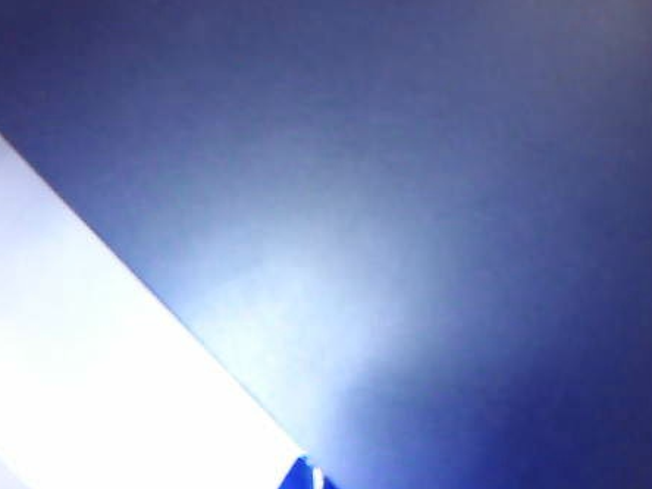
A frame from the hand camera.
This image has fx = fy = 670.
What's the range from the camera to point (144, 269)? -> Depth: 0.092m.
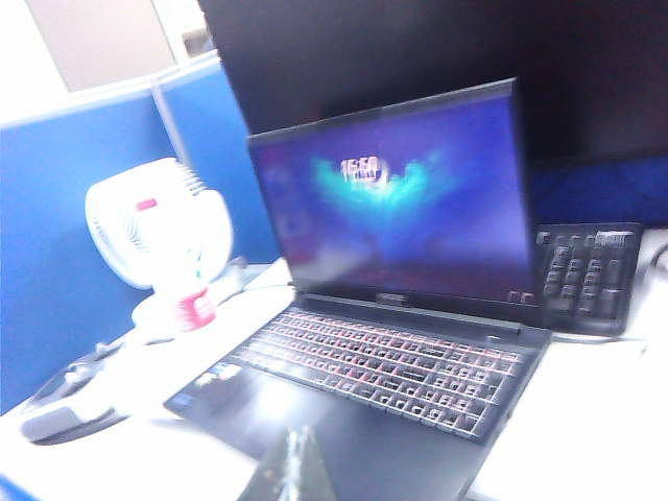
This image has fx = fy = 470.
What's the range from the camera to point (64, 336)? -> Depth: 0.849m.
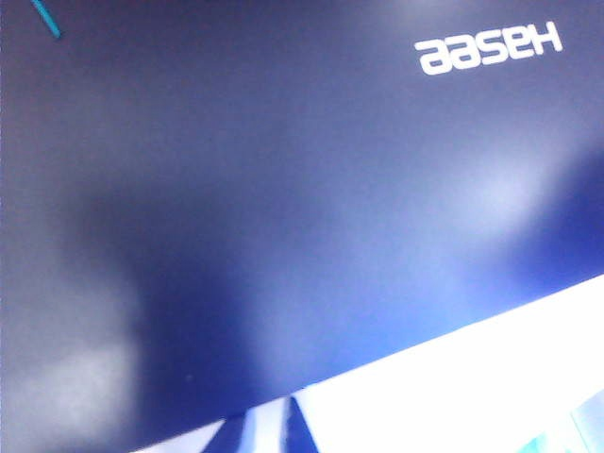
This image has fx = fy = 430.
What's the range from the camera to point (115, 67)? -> Depth: 0.112m.
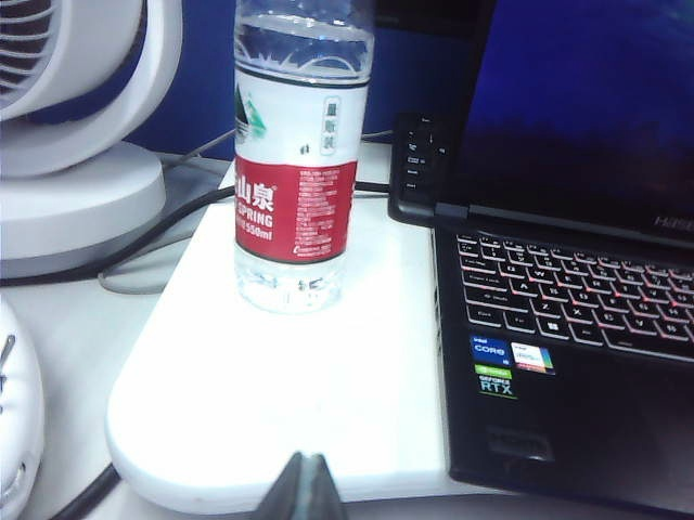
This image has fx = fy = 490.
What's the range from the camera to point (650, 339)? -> Depth: 0.276m.
